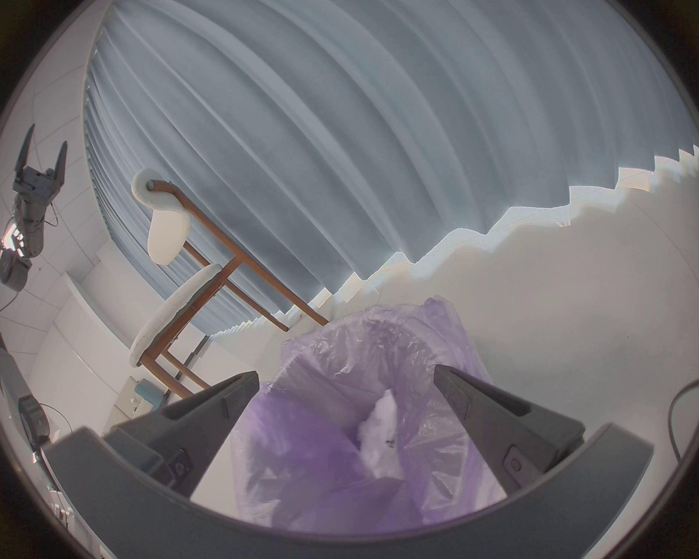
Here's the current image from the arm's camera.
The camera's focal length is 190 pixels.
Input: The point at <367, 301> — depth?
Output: roughly 0.65 metres
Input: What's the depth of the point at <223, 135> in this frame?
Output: roughly 0.46 metres
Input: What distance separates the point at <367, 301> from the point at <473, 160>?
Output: roughly 0.51 metres
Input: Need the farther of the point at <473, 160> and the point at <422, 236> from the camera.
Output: the point at <422, 236>
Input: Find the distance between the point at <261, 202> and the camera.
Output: roughly 0.59 metres
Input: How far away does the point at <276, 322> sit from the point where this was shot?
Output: roughly 0.86 metres
